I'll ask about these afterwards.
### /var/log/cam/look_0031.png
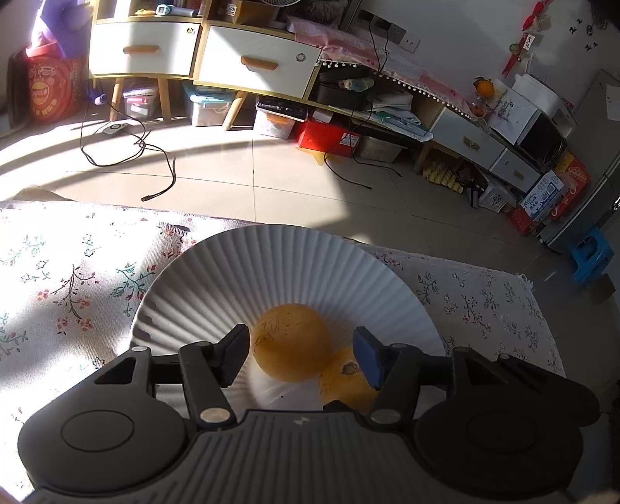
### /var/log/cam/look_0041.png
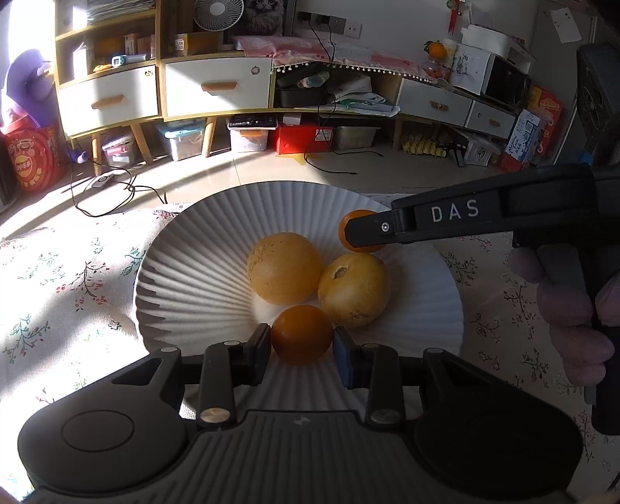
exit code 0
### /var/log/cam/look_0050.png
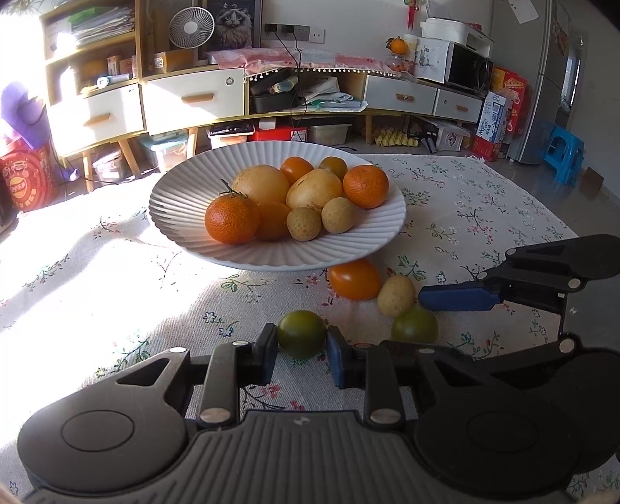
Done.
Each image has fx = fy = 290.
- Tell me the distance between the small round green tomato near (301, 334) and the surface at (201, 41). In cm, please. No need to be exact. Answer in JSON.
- {"estimate_cm": 116}
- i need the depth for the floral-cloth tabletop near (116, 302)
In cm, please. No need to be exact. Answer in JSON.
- {"estimate_cm": 17}
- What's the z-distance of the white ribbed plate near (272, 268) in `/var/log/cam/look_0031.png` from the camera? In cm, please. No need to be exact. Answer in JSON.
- {"estimate_cm": 20}
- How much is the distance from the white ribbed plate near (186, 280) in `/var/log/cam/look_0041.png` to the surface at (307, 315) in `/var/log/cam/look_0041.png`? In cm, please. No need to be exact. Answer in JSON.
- {"estimate_cm": 8}
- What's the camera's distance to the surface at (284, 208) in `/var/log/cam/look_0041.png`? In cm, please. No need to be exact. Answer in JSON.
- {"estimate_cm": 24}
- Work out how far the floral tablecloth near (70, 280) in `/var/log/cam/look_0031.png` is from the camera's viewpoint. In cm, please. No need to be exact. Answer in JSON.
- {"estimate_cm": 16}
